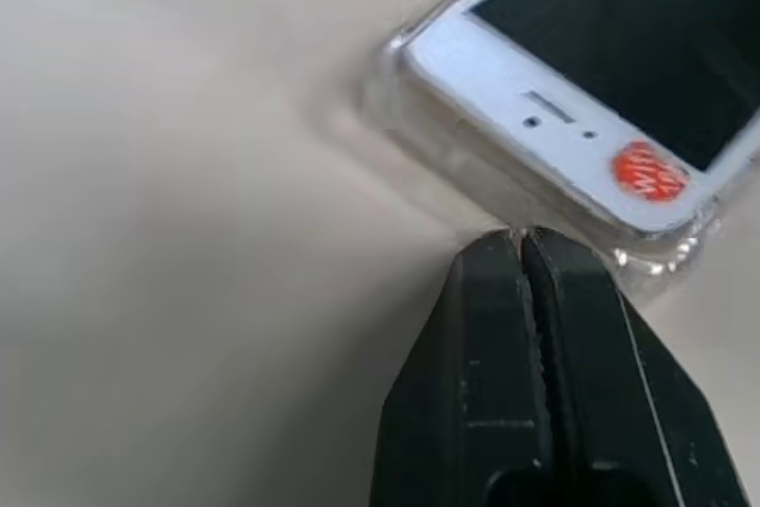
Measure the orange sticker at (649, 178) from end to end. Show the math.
Actual size ≈ 1.2 cm
Endpoints: (617, 152), (674, 198)
Apparent size = √((674 − 617)² + (198 − 152)²) = 73 px
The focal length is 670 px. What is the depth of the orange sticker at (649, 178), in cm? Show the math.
Distance = focal length × actual size ÷ apparent size = 670 × 1.2 ÷ 73 = 11.0 cm
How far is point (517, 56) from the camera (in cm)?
11.8
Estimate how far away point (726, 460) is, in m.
0.06
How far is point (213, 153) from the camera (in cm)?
10.9
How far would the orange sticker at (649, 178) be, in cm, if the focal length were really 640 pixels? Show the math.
Distance = focal length × actual size ÷ apparent size = 640 × 1.2 ÷ 73 = 10.5 cm
